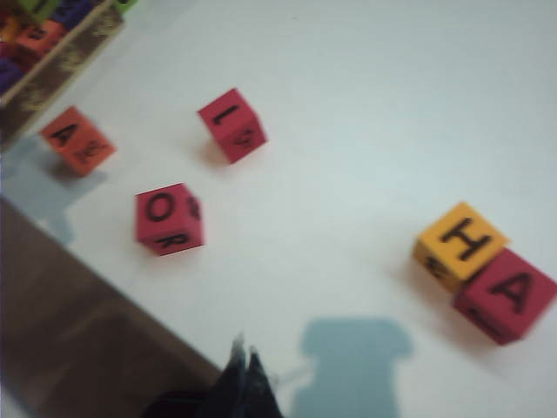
The z-distance from the camera to the block at (505, 295) is 11.7 inches.
The horizontal offset in the image from the tool tip to the block at (505, 295) is 6.7 inches right.
